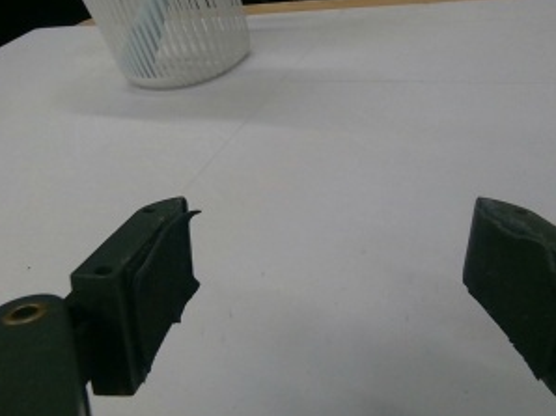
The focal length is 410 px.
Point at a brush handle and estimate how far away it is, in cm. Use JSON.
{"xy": [148, 17], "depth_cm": 30.2}
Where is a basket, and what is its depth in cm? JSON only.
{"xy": [172, 45], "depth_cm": 31.8}
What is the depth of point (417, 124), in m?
0.24
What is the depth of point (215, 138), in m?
0.27
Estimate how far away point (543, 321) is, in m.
0.07
